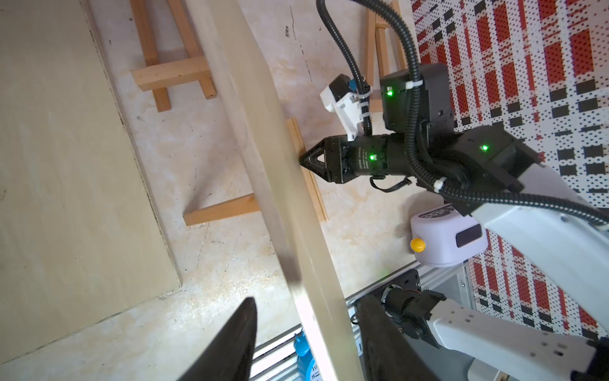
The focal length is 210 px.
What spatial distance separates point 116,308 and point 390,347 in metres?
0.414

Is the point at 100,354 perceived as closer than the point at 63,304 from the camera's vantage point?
No

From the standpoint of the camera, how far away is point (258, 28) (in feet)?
1.368

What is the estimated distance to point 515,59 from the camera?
17.85 inches

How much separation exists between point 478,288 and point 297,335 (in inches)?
22.44

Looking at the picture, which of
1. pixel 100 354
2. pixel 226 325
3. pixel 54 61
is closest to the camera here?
pixel 226 325

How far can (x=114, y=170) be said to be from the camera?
1.037 ft

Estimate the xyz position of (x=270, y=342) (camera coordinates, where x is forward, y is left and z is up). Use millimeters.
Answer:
(421, 74, -284)

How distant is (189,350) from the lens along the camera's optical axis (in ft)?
1.208

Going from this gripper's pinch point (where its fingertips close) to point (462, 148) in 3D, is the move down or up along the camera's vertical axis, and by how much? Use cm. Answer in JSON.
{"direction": "up", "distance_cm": 8.9}

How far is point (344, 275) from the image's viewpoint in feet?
1.598

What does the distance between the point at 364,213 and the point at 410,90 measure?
1.043 ft

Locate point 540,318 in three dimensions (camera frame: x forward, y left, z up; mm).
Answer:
(518, -565, -295)

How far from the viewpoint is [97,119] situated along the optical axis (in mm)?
309

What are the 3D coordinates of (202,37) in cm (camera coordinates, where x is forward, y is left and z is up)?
(8.4, 4.1, 5.6)

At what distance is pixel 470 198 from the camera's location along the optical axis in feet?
0.664

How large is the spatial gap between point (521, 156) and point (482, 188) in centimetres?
5.5

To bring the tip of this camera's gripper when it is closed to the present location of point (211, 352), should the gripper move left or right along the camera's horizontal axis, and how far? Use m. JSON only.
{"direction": "left", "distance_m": 0.029}

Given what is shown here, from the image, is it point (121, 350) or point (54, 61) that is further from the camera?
point (121, 350)

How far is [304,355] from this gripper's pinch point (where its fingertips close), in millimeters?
419

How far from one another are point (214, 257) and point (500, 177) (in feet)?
1.353

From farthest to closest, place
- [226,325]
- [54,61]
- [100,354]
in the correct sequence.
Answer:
[100,354]
[54,61]
[226,325]

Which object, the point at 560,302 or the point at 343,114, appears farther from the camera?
the point at 560,302

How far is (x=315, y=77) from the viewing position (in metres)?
0.463

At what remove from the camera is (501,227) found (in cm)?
20.4

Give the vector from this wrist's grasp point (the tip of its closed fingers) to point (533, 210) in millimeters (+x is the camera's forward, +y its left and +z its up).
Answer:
(89, -194, 33)

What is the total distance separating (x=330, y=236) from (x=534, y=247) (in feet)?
1.070
